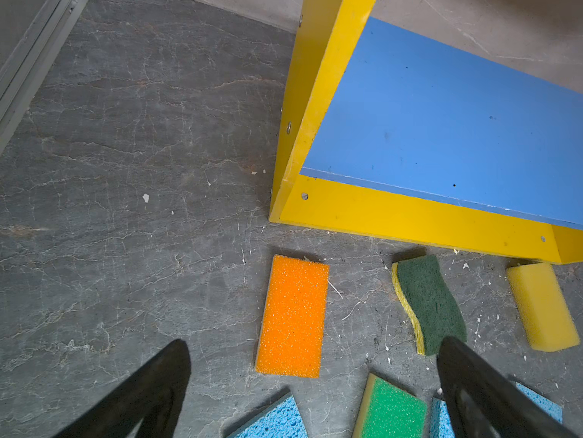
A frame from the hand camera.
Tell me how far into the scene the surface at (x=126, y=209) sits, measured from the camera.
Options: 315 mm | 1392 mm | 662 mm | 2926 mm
315 mm
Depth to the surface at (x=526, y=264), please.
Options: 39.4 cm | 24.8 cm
39.4 cm
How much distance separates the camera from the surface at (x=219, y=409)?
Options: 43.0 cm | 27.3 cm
27.3 cm
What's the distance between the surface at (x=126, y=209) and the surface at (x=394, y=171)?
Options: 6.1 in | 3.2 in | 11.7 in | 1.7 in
11.7 in
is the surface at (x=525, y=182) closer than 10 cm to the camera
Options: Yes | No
No
